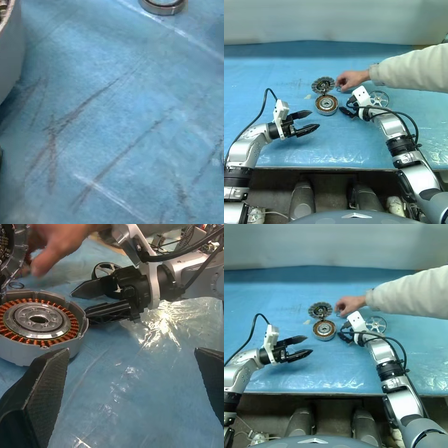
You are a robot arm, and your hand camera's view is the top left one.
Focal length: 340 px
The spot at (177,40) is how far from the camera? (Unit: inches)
Maybe 5.4 in.
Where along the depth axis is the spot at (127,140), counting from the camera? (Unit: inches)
Looks like 4.4 in.
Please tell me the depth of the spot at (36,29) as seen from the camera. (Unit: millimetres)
Roughly 135 mm.
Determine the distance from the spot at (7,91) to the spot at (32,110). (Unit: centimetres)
approx 1.3 cm
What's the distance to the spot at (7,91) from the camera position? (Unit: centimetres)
Its depth is about 10.4 cm.
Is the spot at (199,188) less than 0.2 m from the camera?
Yes
